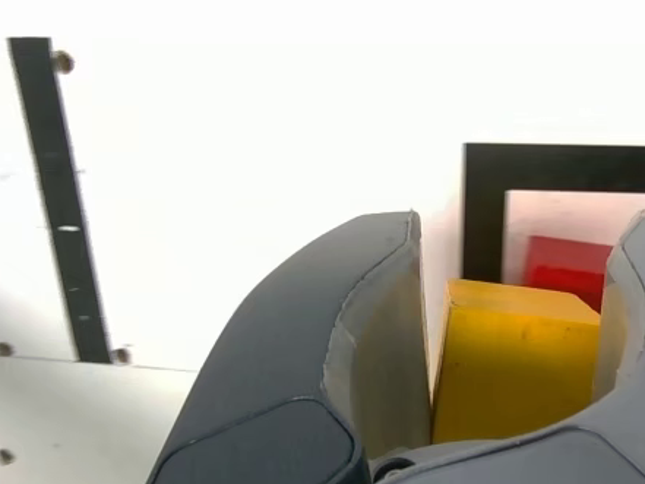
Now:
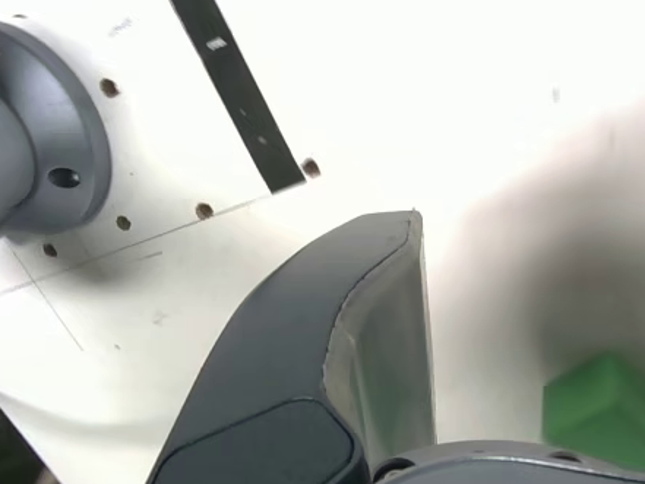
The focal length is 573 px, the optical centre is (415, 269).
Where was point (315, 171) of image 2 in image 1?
[125, 359]
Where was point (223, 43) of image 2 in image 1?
[74, 229]
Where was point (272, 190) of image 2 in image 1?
[80, 360]
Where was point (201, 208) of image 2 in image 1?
[1, 347]
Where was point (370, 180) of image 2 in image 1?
[172, 385]
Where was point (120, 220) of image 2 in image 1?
out of view
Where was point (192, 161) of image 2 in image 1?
[8, 307]
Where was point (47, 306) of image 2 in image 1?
out of view
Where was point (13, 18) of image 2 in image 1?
out of view
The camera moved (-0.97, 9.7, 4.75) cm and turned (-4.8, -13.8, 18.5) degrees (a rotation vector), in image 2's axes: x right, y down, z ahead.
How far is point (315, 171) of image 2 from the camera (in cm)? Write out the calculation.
Match in image 1: (125, 359)
Lens distortion: small
With the camera's turn undone = (125, 359) rotated by (4.8, 13.8, -18.5) degrees = (314, 364)
Parallax in y = 364 - 171 = 193 px
Pixels from centre = 364 - 269 = 95 px
Depth = (focal length · move down - pixels from centre · move ahead) / parallax = (573 · 9.7 - 95 · 4.75) / 193 = (5558.1 - 451.25) / 193 = 5106.85 / 193 = 26.5 cm
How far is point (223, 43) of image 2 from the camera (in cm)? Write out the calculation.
Match in image 1: (74, 229)
Lens distortion: small
With the camera's turn undone = (74, 229) rotated by (4.8, 13.8, -18.5) degrees = (235, 266)
Parallax in y = 266 - 43 = 223 px
Pixels from centre = 266 - 269 = -3 px
Depth = (focal length · move down - pixels from centre · move ahead) / parallax = (573 · 9.7 - (-3) · 4.75) / 223 = (5558.1 - (-14.25)) / 223 = 5572.35 / 223 = 25.0 cm
